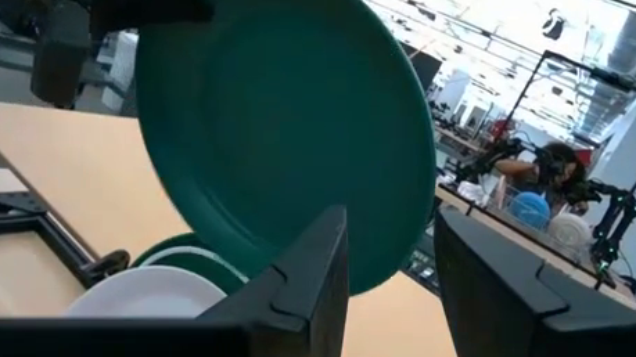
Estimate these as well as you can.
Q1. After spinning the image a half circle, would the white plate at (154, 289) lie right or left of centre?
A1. right

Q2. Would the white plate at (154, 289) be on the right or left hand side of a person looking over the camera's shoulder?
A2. left

